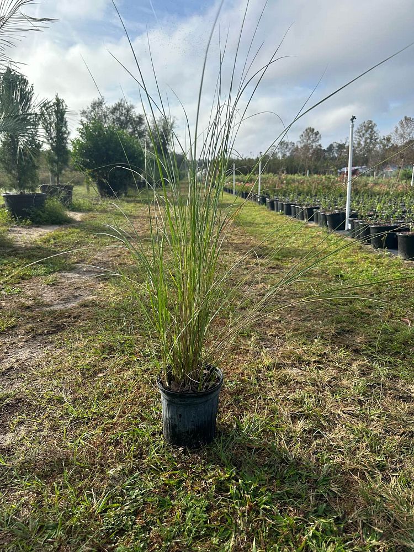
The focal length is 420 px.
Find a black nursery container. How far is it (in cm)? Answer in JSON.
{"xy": [190, 415], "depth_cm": 193.2}
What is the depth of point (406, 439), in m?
2.004
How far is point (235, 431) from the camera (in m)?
2.043
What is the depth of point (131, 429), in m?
2.058
